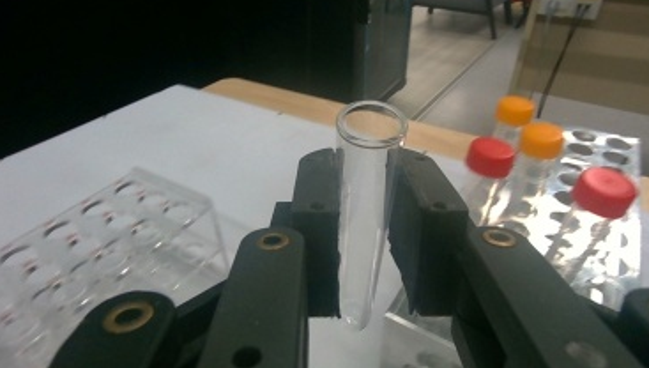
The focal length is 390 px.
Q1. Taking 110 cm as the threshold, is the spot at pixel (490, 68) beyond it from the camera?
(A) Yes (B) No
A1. (A) Yes

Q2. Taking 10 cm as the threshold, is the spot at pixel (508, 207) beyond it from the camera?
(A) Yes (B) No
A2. (A) Yes

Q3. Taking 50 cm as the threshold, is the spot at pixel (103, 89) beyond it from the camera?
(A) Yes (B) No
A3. (A) Yes

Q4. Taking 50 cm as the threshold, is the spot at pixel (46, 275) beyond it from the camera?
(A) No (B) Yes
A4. (A) No

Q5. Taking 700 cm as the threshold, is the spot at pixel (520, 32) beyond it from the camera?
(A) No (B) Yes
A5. (A) No

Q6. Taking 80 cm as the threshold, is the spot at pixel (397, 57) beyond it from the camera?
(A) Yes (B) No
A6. (A) Yes

